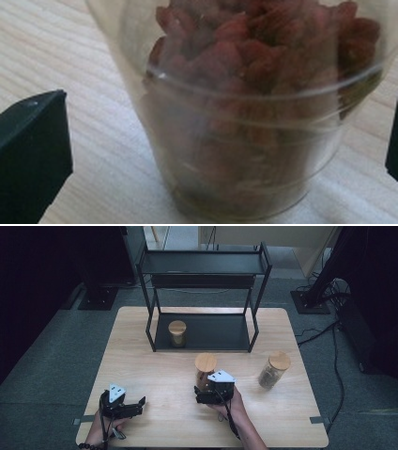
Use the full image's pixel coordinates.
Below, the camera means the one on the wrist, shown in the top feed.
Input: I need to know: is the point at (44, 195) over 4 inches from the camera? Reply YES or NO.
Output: NO.
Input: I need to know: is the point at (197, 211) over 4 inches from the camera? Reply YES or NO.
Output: YES.
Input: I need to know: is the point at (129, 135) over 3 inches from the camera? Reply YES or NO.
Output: YES.
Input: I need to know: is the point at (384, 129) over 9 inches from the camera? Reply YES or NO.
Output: NO.
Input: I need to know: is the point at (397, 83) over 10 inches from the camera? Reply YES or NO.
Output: NO.
